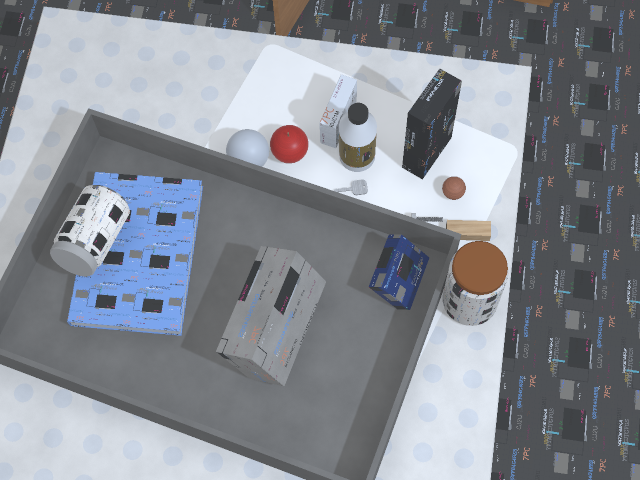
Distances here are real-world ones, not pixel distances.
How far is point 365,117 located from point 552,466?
3.790 ft

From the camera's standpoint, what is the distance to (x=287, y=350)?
1671 mm

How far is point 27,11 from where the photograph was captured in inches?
118.48

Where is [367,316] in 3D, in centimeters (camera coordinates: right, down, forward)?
(7.0, 11.3, 174.3)

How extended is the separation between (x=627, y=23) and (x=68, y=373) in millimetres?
1844

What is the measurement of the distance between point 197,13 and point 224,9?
0.228 feet

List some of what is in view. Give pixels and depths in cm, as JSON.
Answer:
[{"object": "box", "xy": [399, 272], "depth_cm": 171.3}]

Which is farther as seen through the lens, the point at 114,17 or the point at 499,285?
the point at 114,17

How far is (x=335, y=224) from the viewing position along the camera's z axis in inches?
70.85

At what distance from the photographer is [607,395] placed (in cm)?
260.2

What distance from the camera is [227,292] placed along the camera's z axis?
1.761m

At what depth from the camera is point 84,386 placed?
163.7 centimetres

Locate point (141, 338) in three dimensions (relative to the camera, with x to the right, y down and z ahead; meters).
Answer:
(-0.263, 0.145, 1.736)

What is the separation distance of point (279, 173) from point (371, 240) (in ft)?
0.572

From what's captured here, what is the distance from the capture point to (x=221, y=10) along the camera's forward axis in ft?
9.842

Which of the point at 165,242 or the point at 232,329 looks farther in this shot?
the point at 165,242

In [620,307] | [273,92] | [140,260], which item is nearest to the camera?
[140,260]

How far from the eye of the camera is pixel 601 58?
9.599 ft
